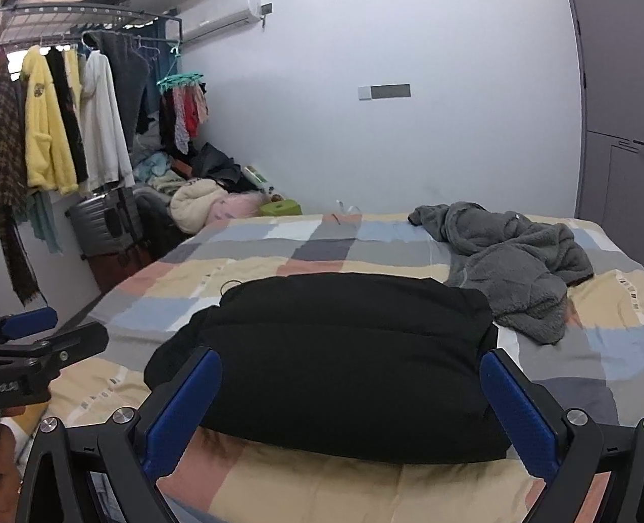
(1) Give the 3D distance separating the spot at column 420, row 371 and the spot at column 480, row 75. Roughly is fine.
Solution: 1966 mm
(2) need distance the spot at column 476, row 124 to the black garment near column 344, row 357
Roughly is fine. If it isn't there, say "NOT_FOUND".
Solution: 1907 mm
